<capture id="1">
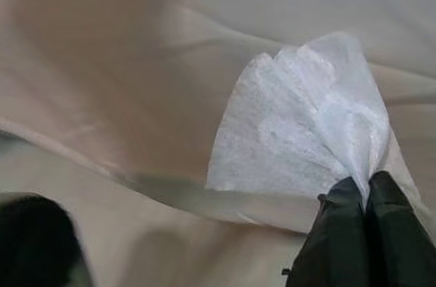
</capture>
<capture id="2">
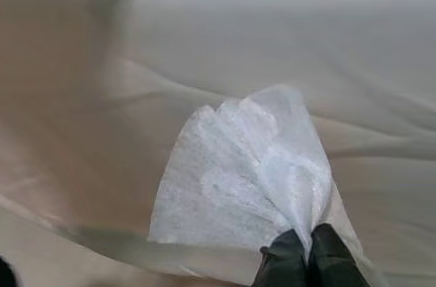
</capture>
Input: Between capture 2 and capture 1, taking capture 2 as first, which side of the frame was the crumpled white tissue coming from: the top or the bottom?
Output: The bottom.
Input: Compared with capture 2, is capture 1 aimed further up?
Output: No.
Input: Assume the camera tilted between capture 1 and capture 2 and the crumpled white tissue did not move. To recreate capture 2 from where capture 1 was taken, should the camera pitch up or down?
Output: Up.
